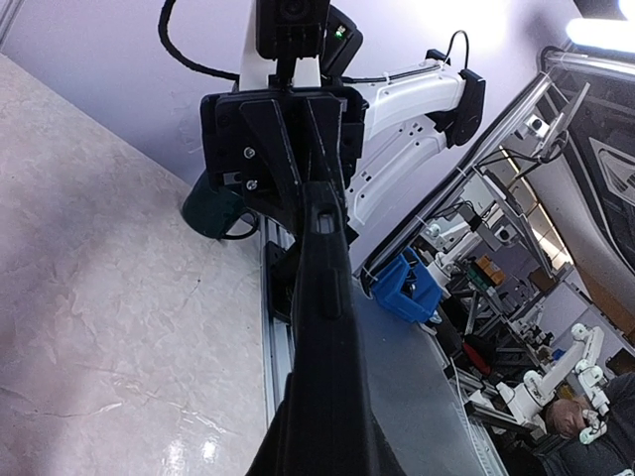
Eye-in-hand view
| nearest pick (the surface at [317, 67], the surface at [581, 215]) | the surface at [317, 67] |
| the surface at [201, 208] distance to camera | 488mm |
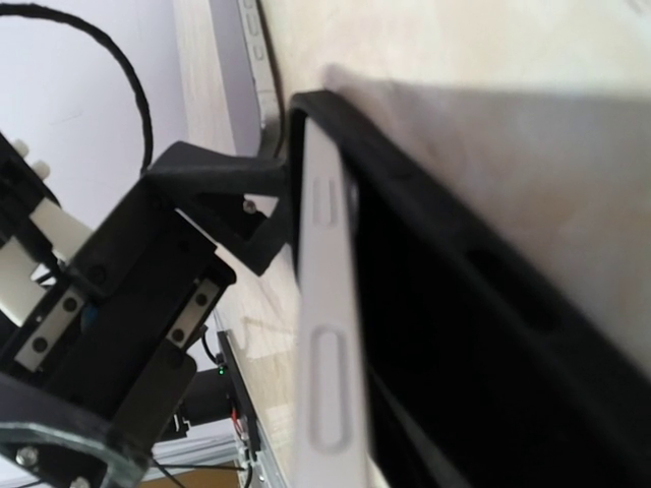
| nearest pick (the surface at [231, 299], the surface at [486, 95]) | the surface at [486, 95] |
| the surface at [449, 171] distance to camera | 95mm |
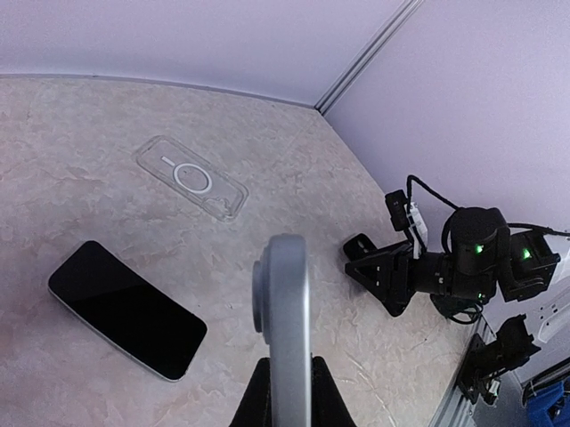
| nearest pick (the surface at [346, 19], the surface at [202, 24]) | the surface at [202, 24] |
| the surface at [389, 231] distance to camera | 652mm |
